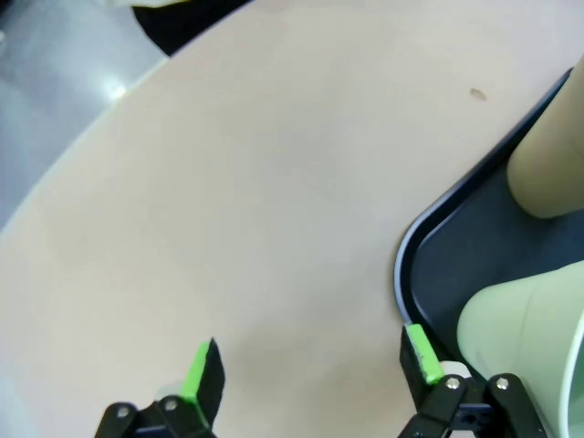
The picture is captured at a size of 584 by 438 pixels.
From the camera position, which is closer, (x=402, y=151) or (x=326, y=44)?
(x=402, y=151)

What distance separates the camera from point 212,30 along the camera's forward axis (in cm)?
30.9

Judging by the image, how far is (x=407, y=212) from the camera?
0.785 ft

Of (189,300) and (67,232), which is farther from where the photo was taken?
(67,232)

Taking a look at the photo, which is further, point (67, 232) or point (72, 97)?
point (72, 97)

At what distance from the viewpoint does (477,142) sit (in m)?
0.237

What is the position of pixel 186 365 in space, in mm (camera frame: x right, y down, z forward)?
(-85, 116, 248)

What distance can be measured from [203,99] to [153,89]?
0.218 ft

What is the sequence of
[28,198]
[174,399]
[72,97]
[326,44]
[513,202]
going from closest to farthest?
[174,399]
[513,202]
[326,44]
[28,198]
[72,97]

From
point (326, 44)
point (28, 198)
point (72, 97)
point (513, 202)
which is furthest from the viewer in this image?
point (72, 97)

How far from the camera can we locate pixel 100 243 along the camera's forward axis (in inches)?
11.21

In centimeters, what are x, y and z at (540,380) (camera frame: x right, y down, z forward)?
(9.2, 5.7, 8.7)

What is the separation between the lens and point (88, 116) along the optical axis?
1.457 m

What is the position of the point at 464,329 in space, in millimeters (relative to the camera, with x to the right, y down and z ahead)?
(121, 72, 200)

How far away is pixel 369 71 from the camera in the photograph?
10.45 inches

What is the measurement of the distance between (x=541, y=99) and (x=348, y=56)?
0.190m

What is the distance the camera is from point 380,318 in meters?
0.229

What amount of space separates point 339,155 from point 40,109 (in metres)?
2.139

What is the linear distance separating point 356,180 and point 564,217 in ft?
0.605

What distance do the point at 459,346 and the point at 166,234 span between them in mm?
250

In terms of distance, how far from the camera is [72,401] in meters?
0.262

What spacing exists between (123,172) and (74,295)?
13.4 centimetres

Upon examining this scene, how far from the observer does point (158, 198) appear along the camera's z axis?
280mm
